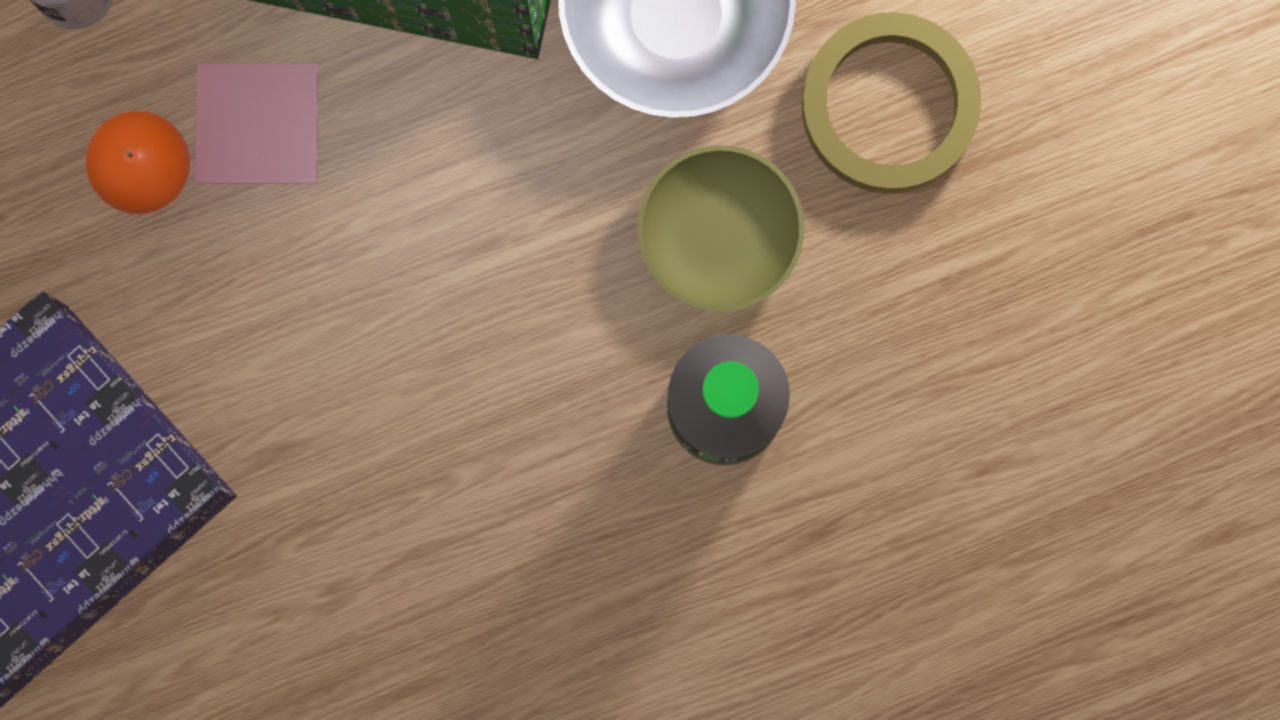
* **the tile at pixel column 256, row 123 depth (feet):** 6.4
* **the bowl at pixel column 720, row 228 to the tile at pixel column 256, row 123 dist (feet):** 0.9
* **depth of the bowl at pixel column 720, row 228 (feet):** 6.4
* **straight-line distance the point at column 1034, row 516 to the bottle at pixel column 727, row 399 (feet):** 0.8
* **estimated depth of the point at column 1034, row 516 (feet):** 6.4
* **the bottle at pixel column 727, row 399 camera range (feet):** 5.9
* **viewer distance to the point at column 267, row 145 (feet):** 6.4
